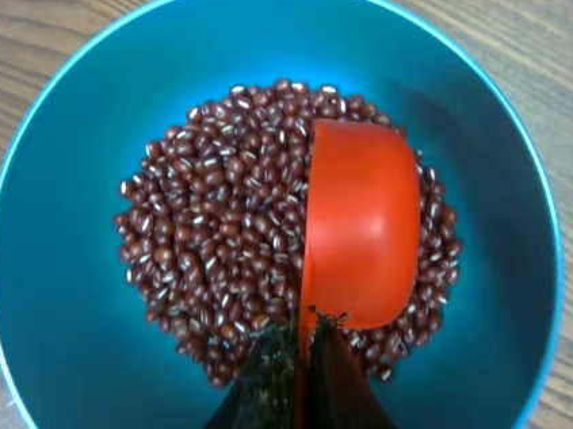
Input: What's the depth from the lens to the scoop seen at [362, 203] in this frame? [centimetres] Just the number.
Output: 10.7
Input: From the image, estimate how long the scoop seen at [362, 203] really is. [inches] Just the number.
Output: 2.2
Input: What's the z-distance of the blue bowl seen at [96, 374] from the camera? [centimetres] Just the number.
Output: 15.1
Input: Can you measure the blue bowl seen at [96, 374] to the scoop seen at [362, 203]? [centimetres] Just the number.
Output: 11.4
